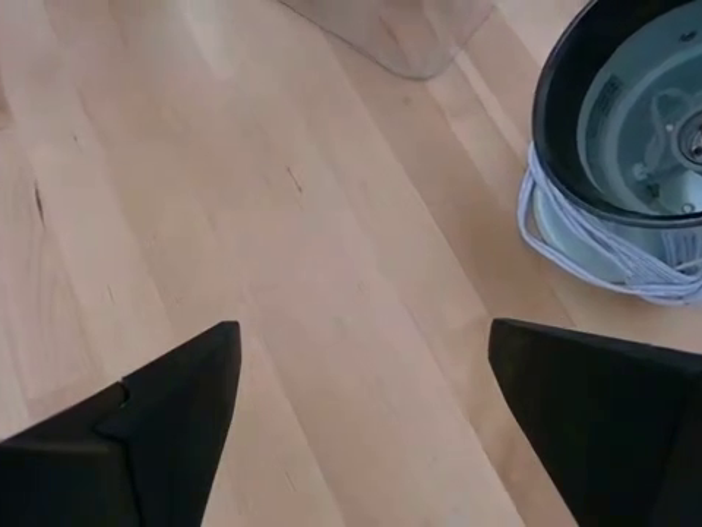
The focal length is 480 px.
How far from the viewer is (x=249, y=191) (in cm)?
32.6

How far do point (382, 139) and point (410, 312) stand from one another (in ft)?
0.419

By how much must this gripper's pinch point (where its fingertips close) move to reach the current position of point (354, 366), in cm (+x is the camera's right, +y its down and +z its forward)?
(-0.3, 4.6, 18.8)

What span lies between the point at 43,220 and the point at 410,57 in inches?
11.45

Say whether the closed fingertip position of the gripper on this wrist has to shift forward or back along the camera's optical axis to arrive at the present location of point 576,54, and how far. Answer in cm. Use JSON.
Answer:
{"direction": "forward", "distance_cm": 11.3}

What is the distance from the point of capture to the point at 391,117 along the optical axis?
35.3 cm

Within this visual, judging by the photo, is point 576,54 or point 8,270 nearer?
point 576,54

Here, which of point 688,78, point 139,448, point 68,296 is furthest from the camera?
point 68,296

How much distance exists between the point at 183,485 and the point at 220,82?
13.08 inches

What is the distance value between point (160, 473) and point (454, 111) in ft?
1.124

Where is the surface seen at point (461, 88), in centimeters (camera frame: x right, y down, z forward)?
(8.4, -13.3, 36.6)

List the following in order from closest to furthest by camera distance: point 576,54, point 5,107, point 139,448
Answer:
point 139,448 < point 576,54 < point 5,107

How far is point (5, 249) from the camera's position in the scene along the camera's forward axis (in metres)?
0.299

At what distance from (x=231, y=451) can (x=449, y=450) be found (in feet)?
0.426

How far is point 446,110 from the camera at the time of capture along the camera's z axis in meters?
0.359

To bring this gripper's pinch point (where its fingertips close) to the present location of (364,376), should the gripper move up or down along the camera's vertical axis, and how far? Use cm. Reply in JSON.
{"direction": "down", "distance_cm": 5.2}

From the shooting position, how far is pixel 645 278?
0.960ft

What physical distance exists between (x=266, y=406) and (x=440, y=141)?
22.1 cm

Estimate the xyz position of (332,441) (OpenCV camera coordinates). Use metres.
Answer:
(-0.011, 0.106, 0.283)

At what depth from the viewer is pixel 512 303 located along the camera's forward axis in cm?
31.9

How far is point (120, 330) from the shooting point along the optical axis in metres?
0.291

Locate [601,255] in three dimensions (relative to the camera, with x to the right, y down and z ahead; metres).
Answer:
(0.157, -0.005, 0.305)

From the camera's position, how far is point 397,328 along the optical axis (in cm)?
30.7

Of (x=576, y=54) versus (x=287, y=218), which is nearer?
(x=576, y=54)

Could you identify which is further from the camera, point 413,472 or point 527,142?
point 527,142

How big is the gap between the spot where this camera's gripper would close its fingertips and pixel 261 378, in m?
0.197

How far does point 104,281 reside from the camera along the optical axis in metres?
0.298
